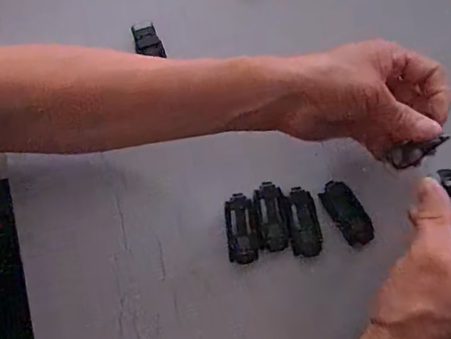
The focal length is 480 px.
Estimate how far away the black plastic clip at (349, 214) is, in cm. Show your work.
Edge pixels: (327, 182), (367, 244)
Physical size: about 5.6 cm
Apparent size = sqrt((367 - 327)^2 + (244 - 182)^2) = 74 px
Depth = focal length * physical size / apparent size = 480 * 5.6 / 74 = 36.3 cm
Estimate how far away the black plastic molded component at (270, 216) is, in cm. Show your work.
Edge pixels: (265, 182), (277, 251)
Physical size: about 5.3 cm
Apparent size = sqrt((277 - 265)^2 + (251 - 182)^2) = 70 px
Depth = focal length * physical size / apparent size = 480 * 5.3 / 70 = 36.3 cm
